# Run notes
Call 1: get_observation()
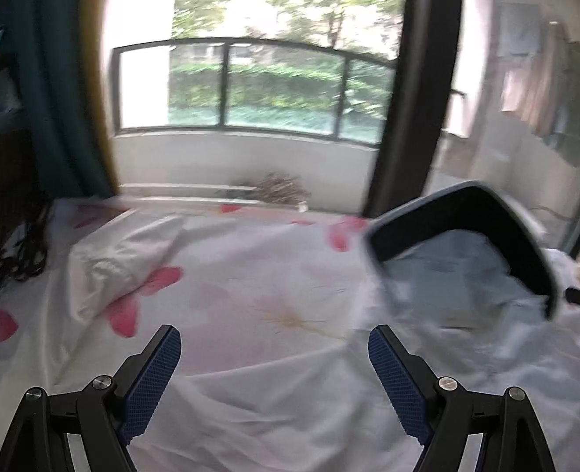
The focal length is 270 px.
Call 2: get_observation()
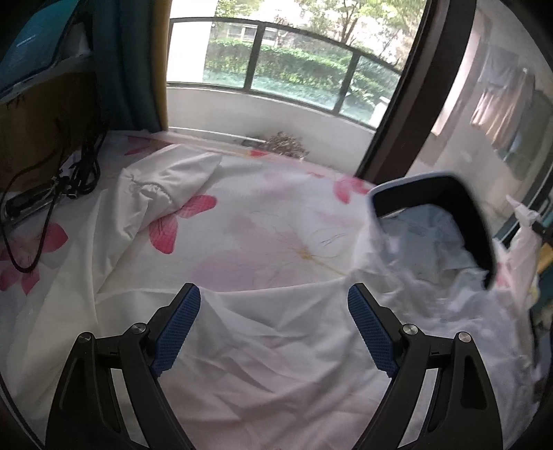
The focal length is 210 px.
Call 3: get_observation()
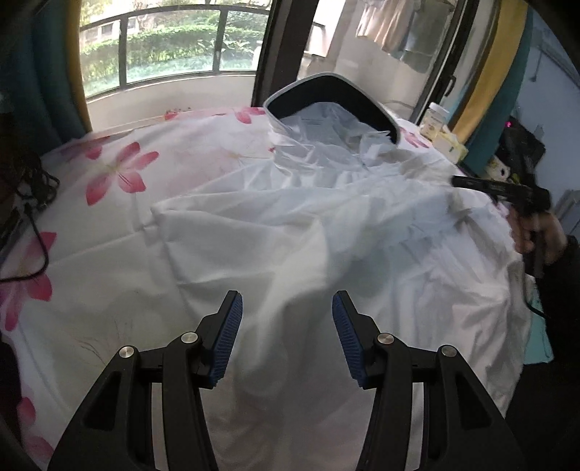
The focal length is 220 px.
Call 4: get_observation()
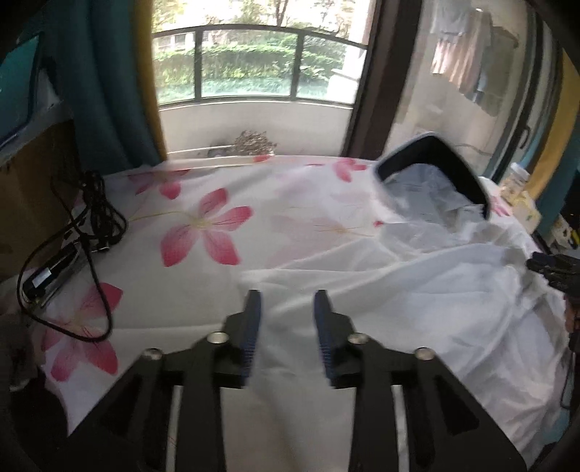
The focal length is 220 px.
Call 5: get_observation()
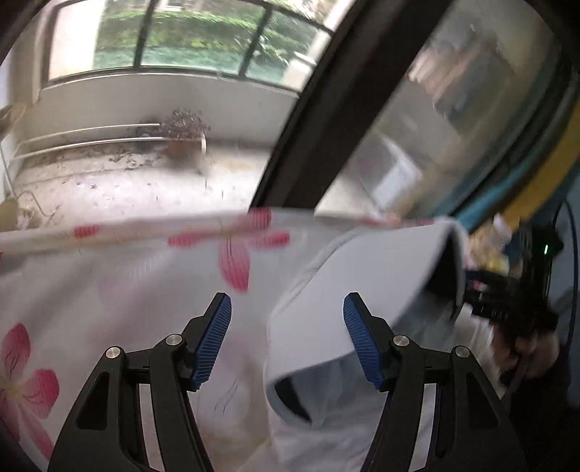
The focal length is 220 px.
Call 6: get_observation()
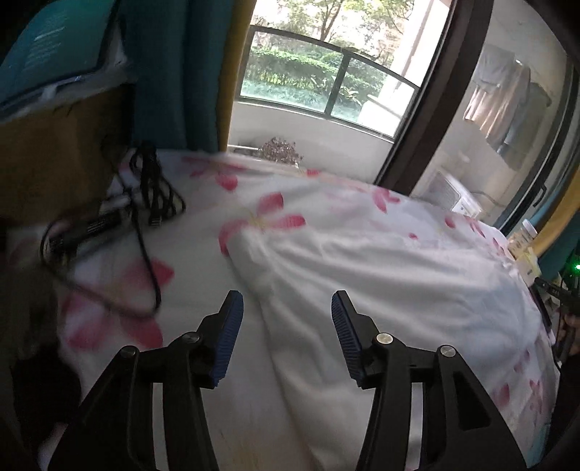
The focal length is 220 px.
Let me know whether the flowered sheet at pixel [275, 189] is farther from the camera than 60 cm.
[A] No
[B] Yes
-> [A] No
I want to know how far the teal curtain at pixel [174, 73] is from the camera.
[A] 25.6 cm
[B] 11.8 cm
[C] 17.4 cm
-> [C] 17.4 cm
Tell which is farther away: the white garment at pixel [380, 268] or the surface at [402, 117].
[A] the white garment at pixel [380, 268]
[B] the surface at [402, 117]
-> [B] the surface at [402, 117]
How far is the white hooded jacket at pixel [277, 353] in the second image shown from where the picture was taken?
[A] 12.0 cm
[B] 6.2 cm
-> [A] 12.0 cm
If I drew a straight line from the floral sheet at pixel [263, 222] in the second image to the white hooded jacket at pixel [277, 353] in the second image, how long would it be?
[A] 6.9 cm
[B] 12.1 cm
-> [B] 12.1 cm
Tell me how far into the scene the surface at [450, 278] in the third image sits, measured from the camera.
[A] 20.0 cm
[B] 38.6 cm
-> [A] 20.0 cm
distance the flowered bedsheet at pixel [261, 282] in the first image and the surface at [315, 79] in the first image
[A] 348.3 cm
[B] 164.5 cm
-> [B] 164.5 cm
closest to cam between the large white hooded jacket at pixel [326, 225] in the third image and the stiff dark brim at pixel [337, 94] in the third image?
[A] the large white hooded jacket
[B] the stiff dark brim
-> [A] the large white hooded jacket
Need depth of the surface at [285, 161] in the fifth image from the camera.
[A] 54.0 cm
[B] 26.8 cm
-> [B] 26.8 cm
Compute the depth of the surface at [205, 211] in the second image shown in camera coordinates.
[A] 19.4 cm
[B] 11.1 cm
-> [A] 19.4 cm
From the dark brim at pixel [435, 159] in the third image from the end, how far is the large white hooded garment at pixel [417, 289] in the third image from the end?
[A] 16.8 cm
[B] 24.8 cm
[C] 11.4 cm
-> [B] 24.8 cm
